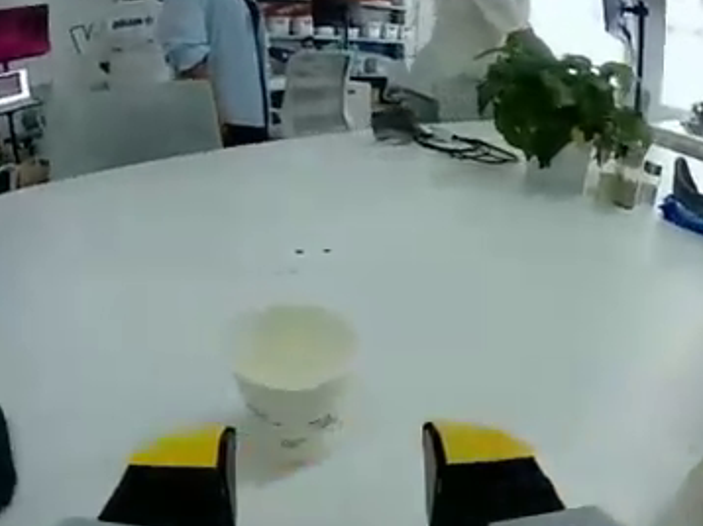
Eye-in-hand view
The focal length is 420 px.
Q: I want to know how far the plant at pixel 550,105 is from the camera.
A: 65.1 cm
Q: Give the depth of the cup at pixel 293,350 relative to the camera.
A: 22.2 cm
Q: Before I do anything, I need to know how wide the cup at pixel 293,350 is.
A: 5.9 cm
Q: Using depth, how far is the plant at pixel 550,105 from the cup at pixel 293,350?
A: 67.2 cm
